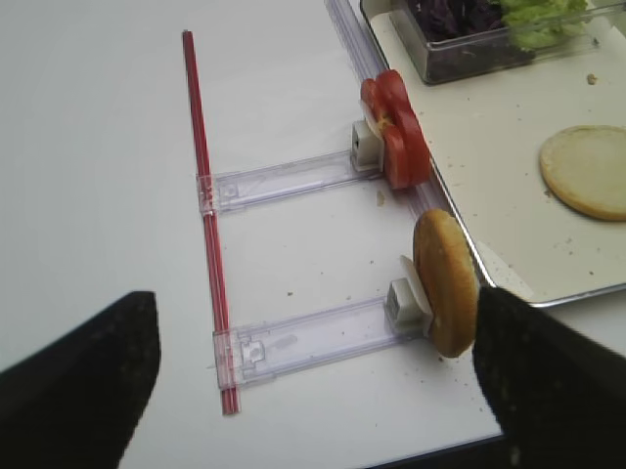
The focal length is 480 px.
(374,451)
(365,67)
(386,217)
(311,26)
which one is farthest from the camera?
(311,26)

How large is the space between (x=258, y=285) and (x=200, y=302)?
0.144 feet

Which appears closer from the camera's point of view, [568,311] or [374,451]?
[374,451]

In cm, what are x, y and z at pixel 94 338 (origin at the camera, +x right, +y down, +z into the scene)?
(-4.1, 2.4, 9.1)

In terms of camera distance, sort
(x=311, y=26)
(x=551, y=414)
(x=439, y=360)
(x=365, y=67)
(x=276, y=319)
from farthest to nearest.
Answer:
1. (x=311, y=26)
2. (x=365, y=67)
3. (x=276, y=319)
4. (x=439, y=360)
5. (x=551, y=414)

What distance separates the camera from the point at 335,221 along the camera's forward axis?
1.250ft

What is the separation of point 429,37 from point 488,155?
0.141 metres

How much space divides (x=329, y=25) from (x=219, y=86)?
0.138m

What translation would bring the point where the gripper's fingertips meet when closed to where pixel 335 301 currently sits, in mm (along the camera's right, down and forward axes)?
(15, 37, 224)

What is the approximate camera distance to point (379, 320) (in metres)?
0.334

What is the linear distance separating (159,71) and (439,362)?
383 millimetres

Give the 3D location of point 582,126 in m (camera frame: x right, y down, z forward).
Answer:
(0.220, -0.070, 0.396)

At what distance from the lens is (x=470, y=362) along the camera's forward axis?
0.316m

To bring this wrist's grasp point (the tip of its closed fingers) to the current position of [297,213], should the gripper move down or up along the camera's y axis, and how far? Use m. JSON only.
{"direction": "up", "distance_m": 0.027}

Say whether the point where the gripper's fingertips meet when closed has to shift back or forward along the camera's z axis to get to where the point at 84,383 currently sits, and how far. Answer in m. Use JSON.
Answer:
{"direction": "back", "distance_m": 0.036}

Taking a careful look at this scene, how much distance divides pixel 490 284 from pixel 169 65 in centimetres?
37.5

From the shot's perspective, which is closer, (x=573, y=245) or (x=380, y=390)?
(x=380, y=390)

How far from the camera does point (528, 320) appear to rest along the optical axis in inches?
3.80

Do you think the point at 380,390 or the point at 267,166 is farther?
the point at 267,166

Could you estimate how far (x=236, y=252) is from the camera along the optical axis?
0.372m

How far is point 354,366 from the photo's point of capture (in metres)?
0.319

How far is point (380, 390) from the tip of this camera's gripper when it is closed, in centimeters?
21.3

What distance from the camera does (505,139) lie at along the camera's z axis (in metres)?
0.411

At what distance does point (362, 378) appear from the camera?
1.034 ft

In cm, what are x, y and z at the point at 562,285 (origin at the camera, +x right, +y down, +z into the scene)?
(17.4, 5.2, 33.7)

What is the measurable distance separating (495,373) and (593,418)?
0.035 metres

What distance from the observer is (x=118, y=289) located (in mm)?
361
